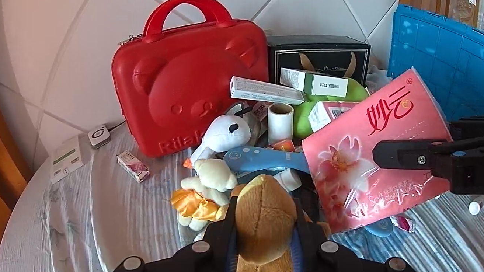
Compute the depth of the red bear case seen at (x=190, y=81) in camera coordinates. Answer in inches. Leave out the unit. 13.6
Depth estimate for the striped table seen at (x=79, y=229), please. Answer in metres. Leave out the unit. 0.283
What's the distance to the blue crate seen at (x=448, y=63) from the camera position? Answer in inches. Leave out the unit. 12.3
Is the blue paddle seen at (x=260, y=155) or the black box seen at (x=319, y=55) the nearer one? blue paddle
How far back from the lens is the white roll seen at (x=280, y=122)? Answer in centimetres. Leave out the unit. 38.0
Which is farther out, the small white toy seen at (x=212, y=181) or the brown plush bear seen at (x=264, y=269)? small white toy
